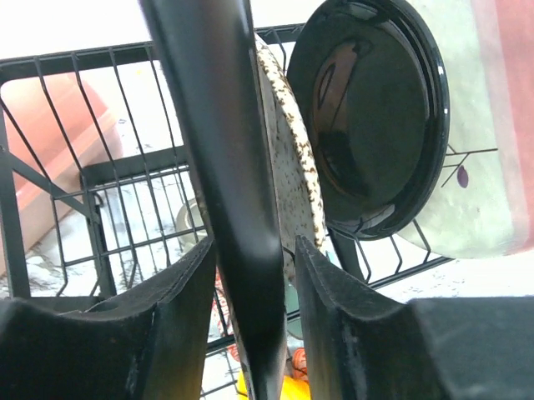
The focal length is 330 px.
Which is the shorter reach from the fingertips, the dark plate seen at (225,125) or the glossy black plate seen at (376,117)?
the dark plate
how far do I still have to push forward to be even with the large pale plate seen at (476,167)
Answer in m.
approximately 0.046 meters
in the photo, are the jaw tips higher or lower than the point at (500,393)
higher
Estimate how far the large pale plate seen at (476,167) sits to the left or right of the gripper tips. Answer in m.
right: 0.119 meters
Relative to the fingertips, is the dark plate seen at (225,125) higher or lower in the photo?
higher
